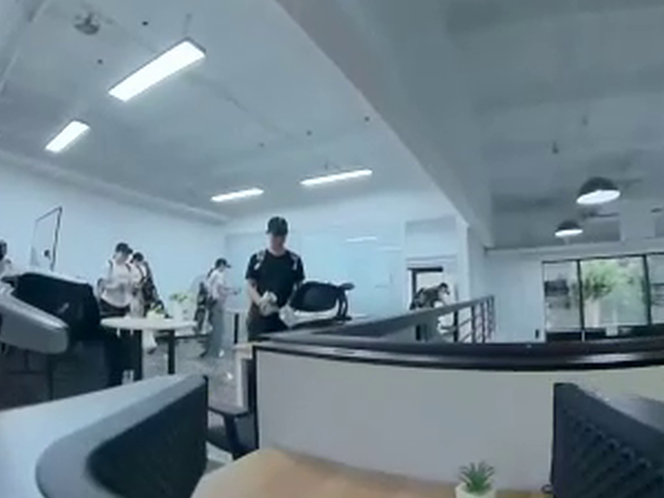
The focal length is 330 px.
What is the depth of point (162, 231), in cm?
530.1
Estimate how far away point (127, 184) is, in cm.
482.8
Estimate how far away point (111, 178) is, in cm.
459.4
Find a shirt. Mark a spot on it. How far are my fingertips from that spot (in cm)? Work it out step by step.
Where the fingertips would meet: at (351, 382), depth ≈ 10.7 cm
Shirt: at (275, 273), depth ≈ 273.7 cm
Forward = object depth − fingertip depth = 273.7 − 10.7 = 263.0 cm
Right of the fingertips ≈ -80.5 cm
Down from the fingertips ≈ 35.3 cm
Straight-line distance = √(forward² + right² + down²) = √(263.0² + (-80.5)² + 35.3²) = 277.3 cm
